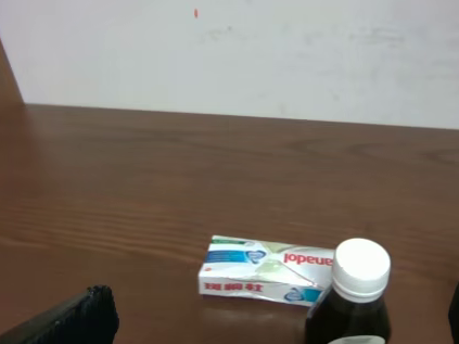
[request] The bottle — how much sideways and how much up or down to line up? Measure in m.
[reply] 0.041 meters to the right, 0.087 meters down
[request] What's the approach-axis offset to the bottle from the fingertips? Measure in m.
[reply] 0.067 meters
